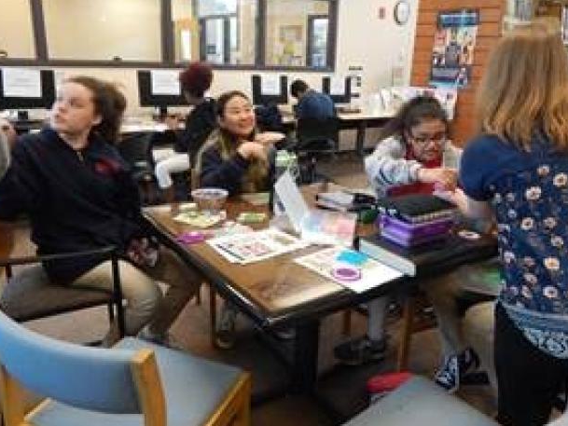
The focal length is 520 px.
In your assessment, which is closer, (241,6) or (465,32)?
(465,32)

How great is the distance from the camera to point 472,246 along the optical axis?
1478 millimetres

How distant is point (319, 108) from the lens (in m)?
4.76

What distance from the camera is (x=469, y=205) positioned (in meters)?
1.26

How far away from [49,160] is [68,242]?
281mm

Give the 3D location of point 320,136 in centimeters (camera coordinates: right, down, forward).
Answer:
(35, -72, 490)

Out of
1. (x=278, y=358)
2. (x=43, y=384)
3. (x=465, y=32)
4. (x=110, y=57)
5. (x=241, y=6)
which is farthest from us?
(x=241, y=6)

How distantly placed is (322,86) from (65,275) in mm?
4993

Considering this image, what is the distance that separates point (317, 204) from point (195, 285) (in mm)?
548

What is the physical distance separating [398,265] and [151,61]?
14.6ft

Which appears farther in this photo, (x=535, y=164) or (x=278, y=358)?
(x=278, y=358)

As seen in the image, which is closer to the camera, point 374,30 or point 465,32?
point 465,32

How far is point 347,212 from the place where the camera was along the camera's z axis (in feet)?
5.77

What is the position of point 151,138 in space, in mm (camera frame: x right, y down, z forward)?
(-966, -544, 3804)

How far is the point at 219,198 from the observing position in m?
1.81

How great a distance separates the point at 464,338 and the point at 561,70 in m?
0.99

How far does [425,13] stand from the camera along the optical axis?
4.45 meters

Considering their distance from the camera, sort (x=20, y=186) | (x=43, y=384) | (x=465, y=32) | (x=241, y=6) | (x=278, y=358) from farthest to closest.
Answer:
(x=241, y=6)
(x=465, y=32)
(x=278, y=358)
(x=20, y=186)
(x=43, y=384)

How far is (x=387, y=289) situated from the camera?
4.13 ft

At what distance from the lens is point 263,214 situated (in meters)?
1.79

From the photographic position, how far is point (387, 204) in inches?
57.6

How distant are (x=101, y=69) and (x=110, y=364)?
14.7ft

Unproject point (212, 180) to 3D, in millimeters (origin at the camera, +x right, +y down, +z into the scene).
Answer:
(-280, -127, 2028)
